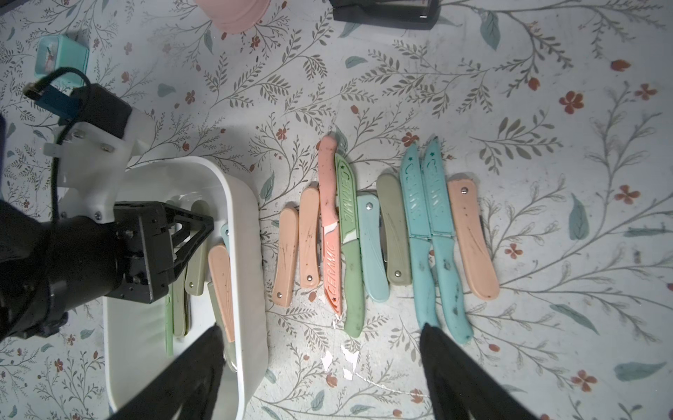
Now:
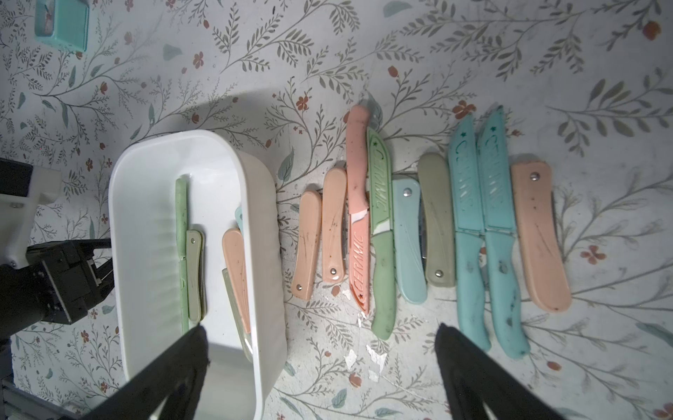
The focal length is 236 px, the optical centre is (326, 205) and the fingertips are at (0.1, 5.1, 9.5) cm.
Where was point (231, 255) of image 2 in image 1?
[216, 269]
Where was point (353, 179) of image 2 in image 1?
[325, 196]
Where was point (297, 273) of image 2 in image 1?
[277, 282]
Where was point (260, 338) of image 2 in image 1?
[243, 346]
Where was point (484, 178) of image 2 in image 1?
[428, 193]
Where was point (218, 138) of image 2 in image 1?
[208, 163]
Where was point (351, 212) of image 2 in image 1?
[323, 225]
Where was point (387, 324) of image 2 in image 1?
[357, 322]
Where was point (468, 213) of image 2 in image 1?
[418, 221]
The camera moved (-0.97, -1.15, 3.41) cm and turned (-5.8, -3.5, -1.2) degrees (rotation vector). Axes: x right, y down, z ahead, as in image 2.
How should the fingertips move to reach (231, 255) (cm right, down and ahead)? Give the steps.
Same point in image 1: (216, 269)
Lens distortion: small, but non-square pixels can throw off triangulation
Depth ≈ 24.4 cm
Right of the camera ≈ -9.8 cm
Down from the camera ≈ 4.8 cm
From the fingertips = (right, down, depth) - fingertips = (-9.8, 4.8, 24.4) - (0.1, 5.1, 9.5) = (-9.9, -0.3, 14.9) cm
Between the fingers? no
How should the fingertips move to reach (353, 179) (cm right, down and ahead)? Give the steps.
Same point in image 1: (325, 196)
Lens distortion: small
Without the rotation = (325, 196) rotated by (5.8, 3.5, 1.2) degrees = (340, 172)
Parallax in x = 340 - 353 = -13 px
Pixels from centre = 340 - 326 = 14 px
Depth = (focal length · move right - pixels from centre · move ahead) / parallax = (236 · (-0.97) - 14 · 3.41) / (-13) = (-228.92 - 47.74) / (-13) = -276.66 / (-13) = 21.3 cm
Right of the camera ≈ 2.5 cm
Down from the camera ≈ -2.2 cm
From the fingertips = (right, down, depth) - fingertips = (2.5, -2.2, 21.3) - (0.1, 5.1, 9.5) = (2.4, -7.3, 11.8) cm
Between the fingers? no
